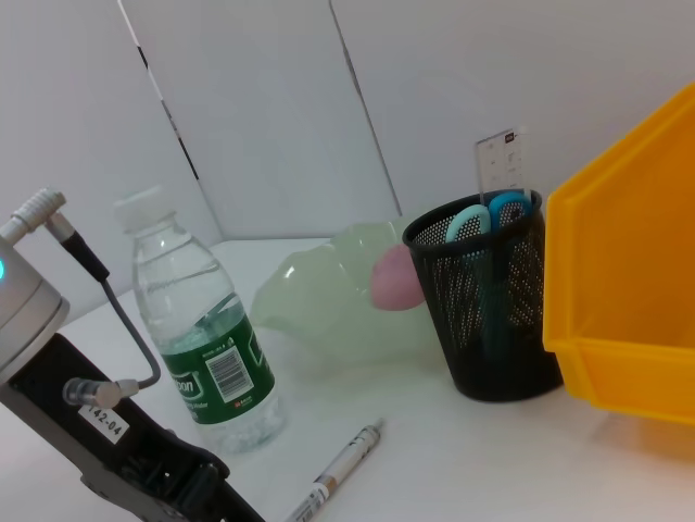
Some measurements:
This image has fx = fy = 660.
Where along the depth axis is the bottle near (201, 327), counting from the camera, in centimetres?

~40.4 centimetres

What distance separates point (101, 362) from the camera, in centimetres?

~69.2 centimetres

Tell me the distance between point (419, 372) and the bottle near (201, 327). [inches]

~5.9 inches

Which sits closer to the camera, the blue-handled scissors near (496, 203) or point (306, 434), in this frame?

The blue-handled scissors near (496, 203)

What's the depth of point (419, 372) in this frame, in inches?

~17.7 inches

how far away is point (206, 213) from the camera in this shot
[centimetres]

~101.9 centimetres

